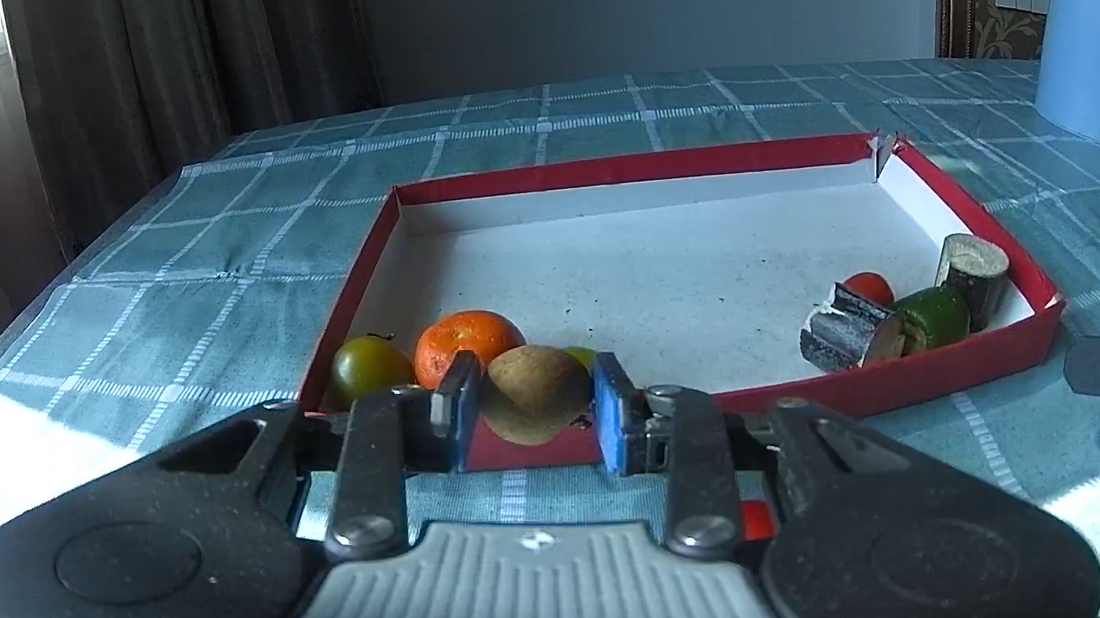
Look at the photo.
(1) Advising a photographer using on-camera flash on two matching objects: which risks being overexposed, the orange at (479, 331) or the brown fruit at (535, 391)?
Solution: the brown fruit
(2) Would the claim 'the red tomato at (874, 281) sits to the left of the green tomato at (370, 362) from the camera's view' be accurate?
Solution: no
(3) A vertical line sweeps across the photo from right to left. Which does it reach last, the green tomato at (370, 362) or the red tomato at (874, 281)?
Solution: the green tomato
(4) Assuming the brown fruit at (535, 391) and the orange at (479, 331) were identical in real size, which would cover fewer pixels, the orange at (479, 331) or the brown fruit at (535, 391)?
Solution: the orange
